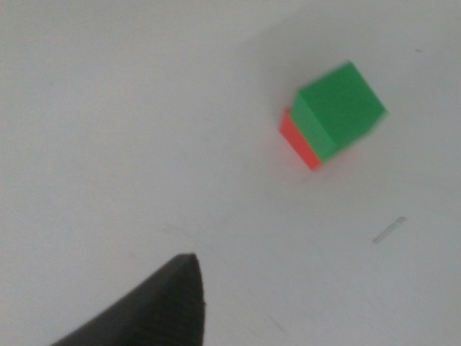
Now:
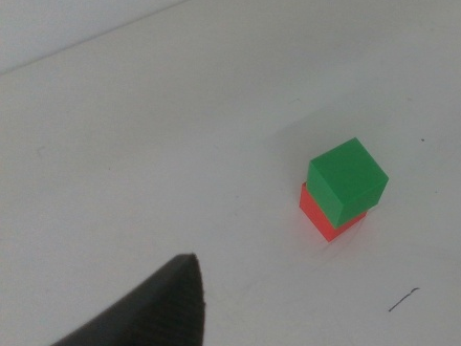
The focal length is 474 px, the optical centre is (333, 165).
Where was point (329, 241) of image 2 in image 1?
[313, 170]
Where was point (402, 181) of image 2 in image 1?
[393, 100]
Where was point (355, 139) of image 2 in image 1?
[349, 63]
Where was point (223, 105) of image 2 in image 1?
[182, 0]
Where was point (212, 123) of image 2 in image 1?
[170, 23]
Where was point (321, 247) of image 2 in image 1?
[303, 177]
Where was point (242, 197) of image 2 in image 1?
[212, 118]
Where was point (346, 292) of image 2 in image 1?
[331, 225]
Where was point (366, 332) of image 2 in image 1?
[352, 267]
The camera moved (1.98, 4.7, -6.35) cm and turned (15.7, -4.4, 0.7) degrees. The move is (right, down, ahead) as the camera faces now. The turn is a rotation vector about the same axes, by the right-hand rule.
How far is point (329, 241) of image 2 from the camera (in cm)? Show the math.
In image 1: (313, 170)
Lens distortion: small
Without the rotation = (313, 170) rotated by (-15.7, 4.4, -0.7) degrees = (350, 304)
Shift in y = 304 - 241 = 63 px
Pixels from centre = 304 - 165 = 139 px
Depth = (focal length × move down - pixels from centre × move ahead) / shift = (474 × 4.7 - 139 × (-6.35)) / 63 = (2227.8 - (-882.65)) / 63 = 3110.45 / 63 = 49.4 cm
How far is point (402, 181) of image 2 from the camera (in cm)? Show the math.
In image 1: (393, 100)
Lens distortion: small
Without the rotation = (393, 100) rotated by (-15.7, 4.4, -0.7) degrees = (431, 230)
Shift in y = 230 - 181 = 49 px
Pixels from centre = 230 - 165 = 65 px
Depth = (focal length × move down - pixels from centre × move ahead) / shift = (474 × 4.7 - 65 × (-6.35)) / 49 = (2227.8 - (-412.75)) / 49 = 2640.55 / 49 = 53.9 cm
